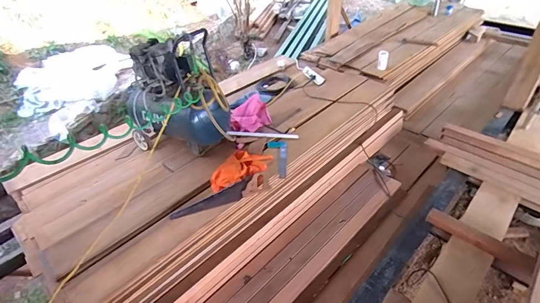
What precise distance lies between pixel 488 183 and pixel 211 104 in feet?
5.461

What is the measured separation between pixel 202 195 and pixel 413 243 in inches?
41.55

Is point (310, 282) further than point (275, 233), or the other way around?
point (275, 233)

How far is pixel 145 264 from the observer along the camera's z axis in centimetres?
134.9

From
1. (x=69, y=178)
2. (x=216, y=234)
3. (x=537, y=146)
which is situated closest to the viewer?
(x=216, y=234)

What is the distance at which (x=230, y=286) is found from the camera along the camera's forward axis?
156.5cm

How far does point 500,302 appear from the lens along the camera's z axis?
2301mm

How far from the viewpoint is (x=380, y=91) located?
7.910ft

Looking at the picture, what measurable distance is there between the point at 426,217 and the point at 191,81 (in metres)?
1.410

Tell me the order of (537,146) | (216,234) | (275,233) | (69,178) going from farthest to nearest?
(537,146) > (69,178) > (275,233) > (216,234)

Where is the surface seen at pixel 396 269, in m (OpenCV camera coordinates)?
(0.590, 0.549, 1.550)

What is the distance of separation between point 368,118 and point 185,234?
4.767ft

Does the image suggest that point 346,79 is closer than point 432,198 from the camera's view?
No

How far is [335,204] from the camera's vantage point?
1.939 meters

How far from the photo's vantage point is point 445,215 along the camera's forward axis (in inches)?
68.90

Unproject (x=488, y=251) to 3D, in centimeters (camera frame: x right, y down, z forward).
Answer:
(101.9, 46.9, 155.7)

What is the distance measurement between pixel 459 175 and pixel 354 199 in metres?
0.709

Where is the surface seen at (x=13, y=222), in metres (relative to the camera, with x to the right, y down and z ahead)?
(-1.614, 0.448, 2.099)

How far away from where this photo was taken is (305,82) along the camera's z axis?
2541mm

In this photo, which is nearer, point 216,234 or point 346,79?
point 216,234

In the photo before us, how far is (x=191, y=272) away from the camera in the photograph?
150.5 centimetres

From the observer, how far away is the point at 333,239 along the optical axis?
173.4 centimetres

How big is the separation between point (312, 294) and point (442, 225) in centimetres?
75.3
